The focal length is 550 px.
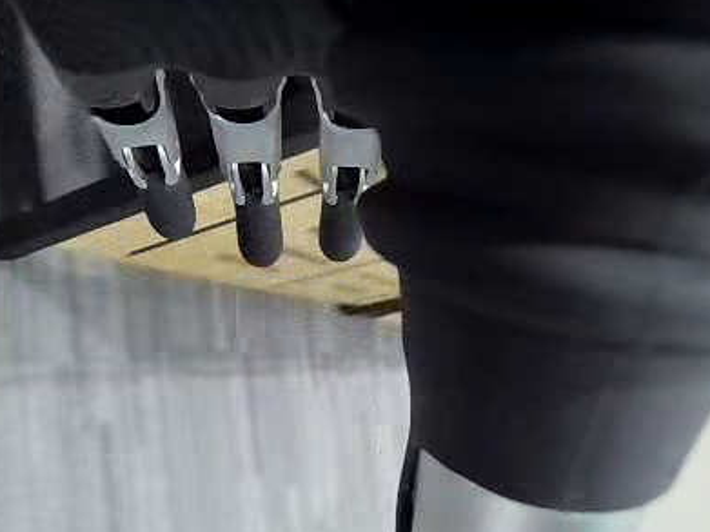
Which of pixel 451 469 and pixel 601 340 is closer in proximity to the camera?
pixel 601 340

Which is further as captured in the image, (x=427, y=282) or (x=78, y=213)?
(x=78, y=213)

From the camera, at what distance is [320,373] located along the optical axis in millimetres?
1255

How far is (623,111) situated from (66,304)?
0.861 m

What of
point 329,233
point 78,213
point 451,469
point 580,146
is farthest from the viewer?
point 78,213

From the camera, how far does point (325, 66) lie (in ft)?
0.210

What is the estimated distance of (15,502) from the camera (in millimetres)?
674

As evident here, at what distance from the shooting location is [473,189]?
0.055 metres

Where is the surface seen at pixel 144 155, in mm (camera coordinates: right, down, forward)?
(-60, -31, 162)

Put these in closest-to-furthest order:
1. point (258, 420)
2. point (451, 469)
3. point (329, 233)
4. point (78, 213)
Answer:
point (451, 469) → point (329, 233) → point (78, 213) → point (258, 420)

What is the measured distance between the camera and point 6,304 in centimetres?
72.2

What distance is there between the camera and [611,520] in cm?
6.1

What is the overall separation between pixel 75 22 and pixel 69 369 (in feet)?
2.637

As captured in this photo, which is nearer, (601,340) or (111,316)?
(601,340)

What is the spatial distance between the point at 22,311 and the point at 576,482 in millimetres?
821

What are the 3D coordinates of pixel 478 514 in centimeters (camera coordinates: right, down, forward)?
(1.8, 3.6, 7.6)

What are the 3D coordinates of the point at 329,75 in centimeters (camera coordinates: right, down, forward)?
(-0.3, -2.1, 6.4)

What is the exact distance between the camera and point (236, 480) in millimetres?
977

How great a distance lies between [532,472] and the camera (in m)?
0.063

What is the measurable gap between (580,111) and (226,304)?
1.033 m

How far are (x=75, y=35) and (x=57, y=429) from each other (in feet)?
2.608

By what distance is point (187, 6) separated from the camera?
69 millimetres

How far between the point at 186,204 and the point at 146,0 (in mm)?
124
